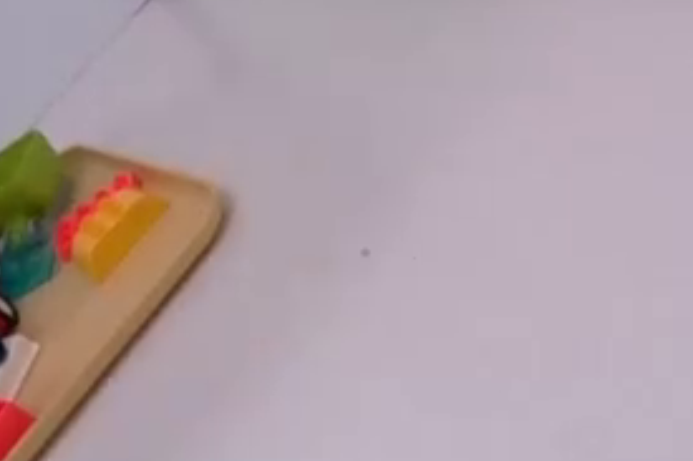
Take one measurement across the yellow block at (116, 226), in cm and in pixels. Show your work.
Real size ≈ 5.7 cm
Opposite edges: (78, 265), (148, 195)
Size in pixels = sqrt((148 - 78)^2 + (265 - 195)^2) = 99 px
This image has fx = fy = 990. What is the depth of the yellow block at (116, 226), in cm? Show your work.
Depth = focal length * real size / size in pixels = 990 * 5.7 / 99 = 57.0 cm
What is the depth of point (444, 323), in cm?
40.2
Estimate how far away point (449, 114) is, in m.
0.506
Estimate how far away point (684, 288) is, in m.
0.347
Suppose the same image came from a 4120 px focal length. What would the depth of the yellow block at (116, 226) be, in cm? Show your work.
Depth = focal length * real size / size in pixels = 4120 * 5.7 / 99 = 237.2 cm
